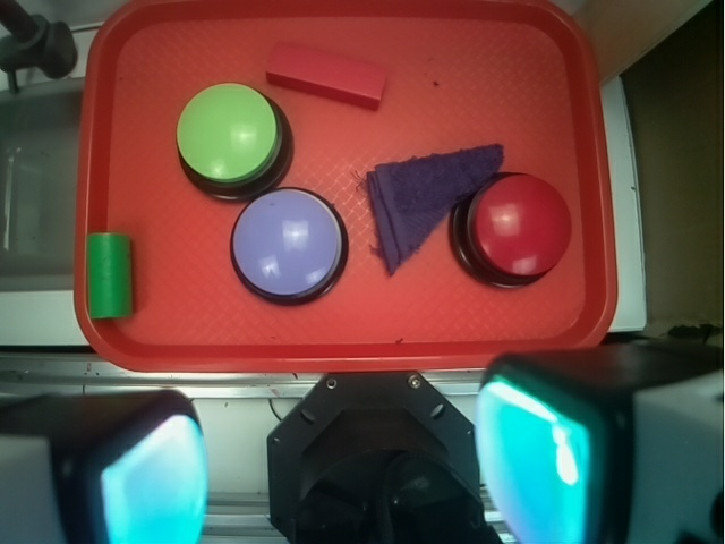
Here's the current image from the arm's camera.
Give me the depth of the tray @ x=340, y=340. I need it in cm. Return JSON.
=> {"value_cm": 28.5}
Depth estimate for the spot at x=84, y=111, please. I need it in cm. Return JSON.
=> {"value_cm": 27.3}
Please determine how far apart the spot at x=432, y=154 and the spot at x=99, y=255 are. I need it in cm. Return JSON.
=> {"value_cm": 25.4}
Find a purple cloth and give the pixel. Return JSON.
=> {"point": [420, 198]}
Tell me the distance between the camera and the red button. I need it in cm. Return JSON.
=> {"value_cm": 25.4}
